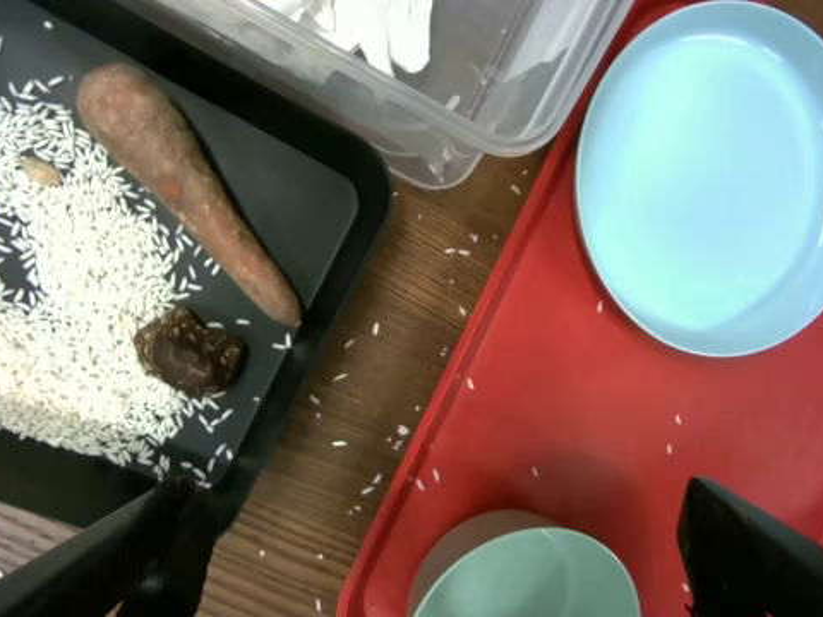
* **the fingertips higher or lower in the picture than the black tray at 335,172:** Lower.
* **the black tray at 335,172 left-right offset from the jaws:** Left by 2.1in.
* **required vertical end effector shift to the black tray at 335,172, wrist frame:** Up by 0.6in.
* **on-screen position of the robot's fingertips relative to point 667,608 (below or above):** Above.
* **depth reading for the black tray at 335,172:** 10.3in.
